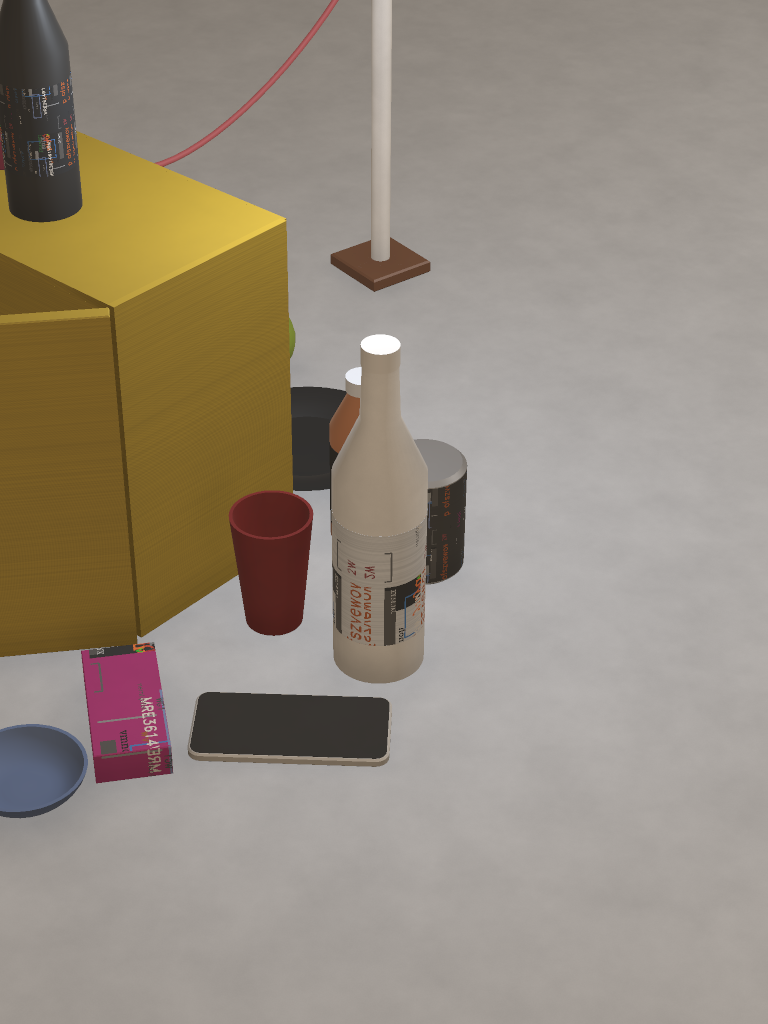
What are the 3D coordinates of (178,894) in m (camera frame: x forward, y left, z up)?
(1.431, 0.149, -0.278)

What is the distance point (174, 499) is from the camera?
1631 millimetres

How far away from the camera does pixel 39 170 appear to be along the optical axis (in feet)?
5.154

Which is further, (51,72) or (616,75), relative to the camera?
(616,75)

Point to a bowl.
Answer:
(38, 769)

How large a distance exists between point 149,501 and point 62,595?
10.6cm

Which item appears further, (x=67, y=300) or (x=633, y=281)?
(x=633, y=281)

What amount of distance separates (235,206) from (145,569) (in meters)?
0.309

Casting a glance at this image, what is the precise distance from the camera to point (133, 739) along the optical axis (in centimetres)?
152.3

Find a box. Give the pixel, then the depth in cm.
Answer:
(126,713), 154.8 cm

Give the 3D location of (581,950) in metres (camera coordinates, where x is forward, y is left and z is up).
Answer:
(1.390, -0.139, -0.309)

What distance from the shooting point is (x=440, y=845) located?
1473mm

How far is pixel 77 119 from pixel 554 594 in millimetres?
1123

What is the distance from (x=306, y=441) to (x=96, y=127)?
78.2cm

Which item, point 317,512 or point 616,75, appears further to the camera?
point 616,75

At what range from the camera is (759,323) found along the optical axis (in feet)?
6.921

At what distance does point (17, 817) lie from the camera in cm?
147.2

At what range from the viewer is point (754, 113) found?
2551mm

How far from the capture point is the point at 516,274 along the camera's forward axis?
7.200 ft
